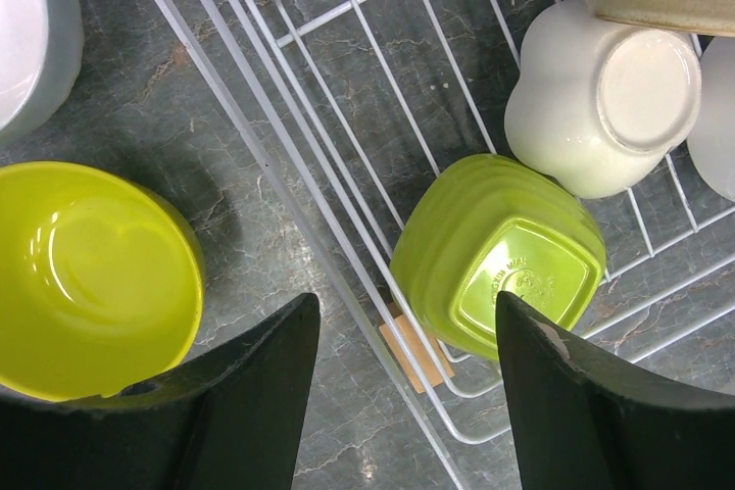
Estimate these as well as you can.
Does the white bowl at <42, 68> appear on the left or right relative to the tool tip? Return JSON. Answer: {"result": "left"}
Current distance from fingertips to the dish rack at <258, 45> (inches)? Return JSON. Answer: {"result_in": 6.3}
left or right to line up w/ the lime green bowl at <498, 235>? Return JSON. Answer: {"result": "right"}
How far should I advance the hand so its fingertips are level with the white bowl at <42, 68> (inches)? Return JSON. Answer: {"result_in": 2.8}
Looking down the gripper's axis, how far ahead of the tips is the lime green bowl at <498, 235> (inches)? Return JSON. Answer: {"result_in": 1.6}
